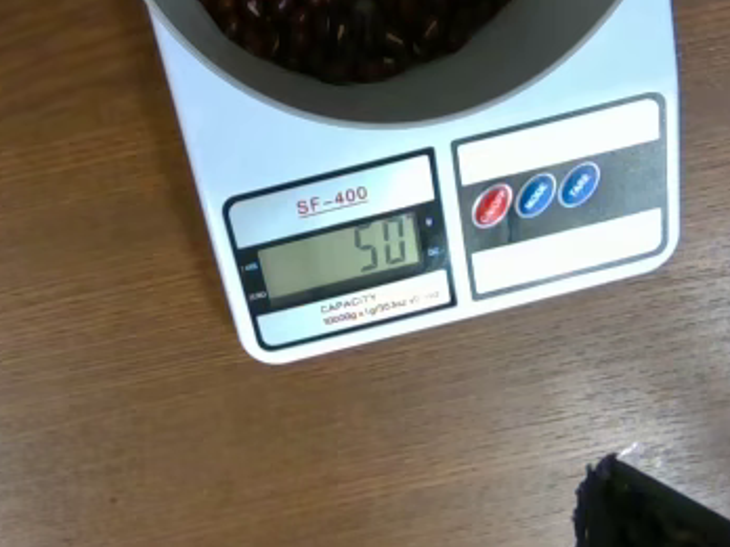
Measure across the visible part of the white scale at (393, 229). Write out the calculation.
Physical span ~ 15.3 cm
Edges: (200, 196), (678, 116)
Apparent span = sqrt((678 - 200)**2 + (196 - 116)**2) = 485 px
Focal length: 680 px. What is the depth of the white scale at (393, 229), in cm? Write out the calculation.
Distance = focal length * physical span / apparent span = 680 * 15.3 / 485 = 21.5 cm
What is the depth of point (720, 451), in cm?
26.7
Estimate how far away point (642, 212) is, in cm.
22.4
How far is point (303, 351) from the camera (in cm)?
23.2
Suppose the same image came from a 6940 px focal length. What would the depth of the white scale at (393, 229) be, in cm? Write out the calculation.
Distance = focal length * physical span / apparent span = 6940 * 15.3 / 485 = 218.9 cm
